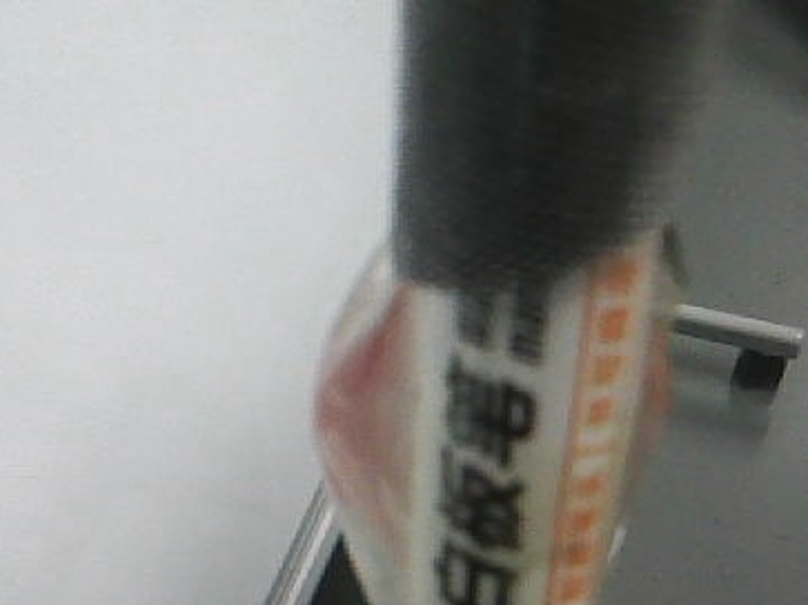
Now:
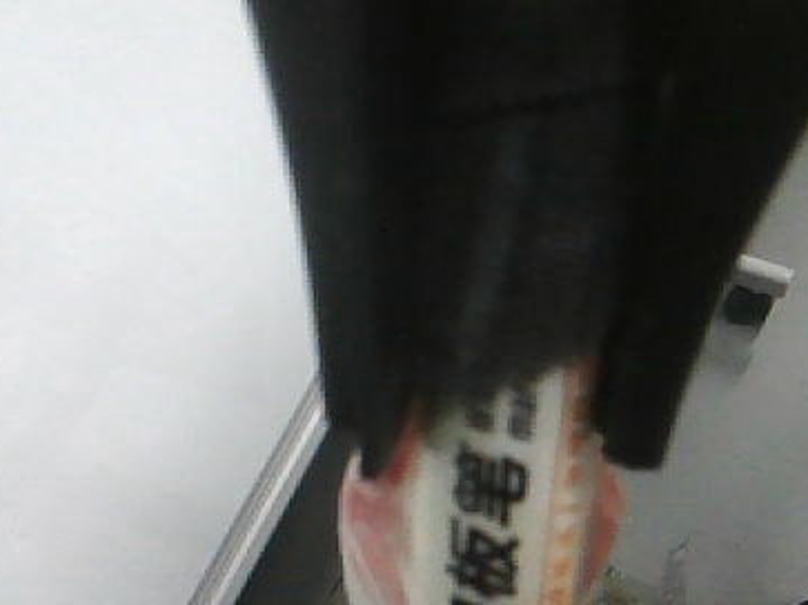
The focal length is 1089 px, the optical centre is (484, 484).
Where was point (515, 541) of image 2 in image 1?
moved
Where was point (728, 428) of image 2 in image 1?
[754, 496]
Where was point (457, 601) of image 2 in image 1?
moved
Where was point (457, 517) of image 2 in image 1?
moved
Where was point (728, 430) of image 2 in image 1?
[754, 498]
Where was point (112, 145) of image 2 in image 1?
[57, 296]
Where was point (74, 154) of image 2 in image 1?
[15, 310]
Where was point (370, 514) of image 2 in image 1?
moved
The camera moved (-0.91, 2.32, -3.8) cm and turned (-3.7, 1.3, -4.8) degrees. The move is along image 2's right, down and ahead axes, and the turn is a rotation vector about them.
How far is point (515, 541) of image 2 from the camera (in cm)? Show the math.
Same point in image 1: it moved, so can't triangulate
Depth by eye ~ 9.1 cm
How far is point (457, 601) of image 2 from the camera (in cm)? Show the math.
Same point in image 1: it moved, so can't triangulate
Depth by eye ~ 9.5 cm
